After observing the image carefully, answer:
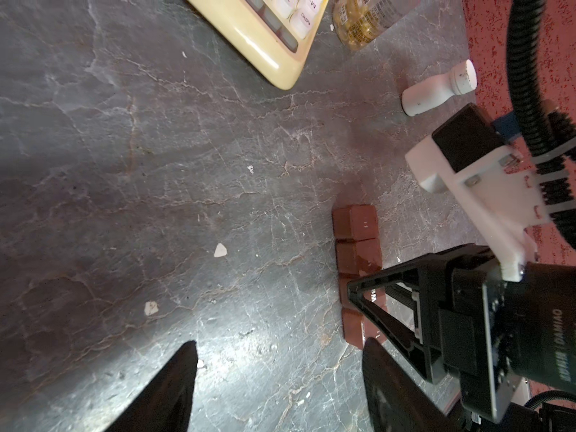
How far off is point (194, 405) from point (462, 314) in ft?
0.504

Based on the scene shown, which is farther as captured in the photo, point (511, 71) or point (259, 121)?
point (259, 121)

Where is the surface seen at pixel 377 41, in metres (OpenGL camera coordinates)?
(0.112, 0.204, -0.307)

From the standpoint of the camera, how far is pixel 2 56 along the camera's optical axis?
10.5 cm

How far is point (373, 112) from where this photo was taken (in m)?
0.286

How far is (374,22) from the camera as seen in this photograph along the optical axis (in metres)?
0.236

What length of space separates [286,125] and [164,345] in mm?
168

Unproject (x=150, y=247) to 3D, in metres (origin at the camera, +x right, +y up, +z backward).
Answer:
(-0.077, -0.017, -0.134)

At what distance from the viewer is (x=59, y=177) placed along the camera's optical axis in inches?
4.45

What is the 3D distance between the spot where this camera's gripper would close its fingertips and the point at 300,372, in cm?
11.4

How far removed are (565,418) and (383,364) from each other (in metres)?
0.367

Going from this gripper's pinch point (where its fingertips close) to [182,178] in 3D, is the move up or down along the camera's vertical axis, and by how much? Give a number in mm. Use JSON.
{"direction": "up", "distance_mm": 72}

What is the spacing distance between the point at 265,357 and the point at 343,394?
0.305 ft

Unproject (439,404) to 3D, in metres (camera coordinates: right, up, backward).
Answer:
(0.192, -0.224, -0.317)

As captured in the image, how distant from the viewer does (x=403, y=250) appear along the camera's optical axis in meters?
0.298

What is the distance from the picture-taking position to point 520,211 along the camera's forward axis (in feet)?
0.434

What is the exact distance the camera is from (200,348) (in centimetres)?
14.6

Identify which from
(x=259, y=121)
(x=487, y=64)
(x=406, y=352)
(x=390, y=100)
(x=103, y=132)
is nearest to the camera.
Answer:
(x=103, y=132)

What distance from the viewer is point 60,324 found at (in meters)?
0.109

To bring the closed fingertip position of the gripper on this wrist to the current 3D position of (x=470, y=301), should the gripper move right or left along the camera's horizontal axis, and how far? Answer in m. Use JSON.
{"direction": "right", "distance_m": 0.092}

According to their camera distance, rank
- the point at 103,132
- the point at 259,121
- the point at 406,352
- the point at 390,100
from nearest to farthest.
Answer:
the point at 103,132 < the point at 406,352 < the point at 259,121 < the point at 390,100

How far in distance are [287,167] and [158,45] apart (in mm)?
113

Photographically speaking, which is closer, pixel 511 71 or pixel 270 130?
pixel 511 71

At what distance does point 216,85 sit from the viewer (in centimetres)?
16.7

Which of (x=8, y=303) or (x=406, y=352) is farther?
(x=406, y=352)

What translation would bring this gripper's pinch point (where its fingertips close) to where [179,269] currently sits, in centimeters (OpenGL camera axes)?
(-6.0, 2.1, -4.8)
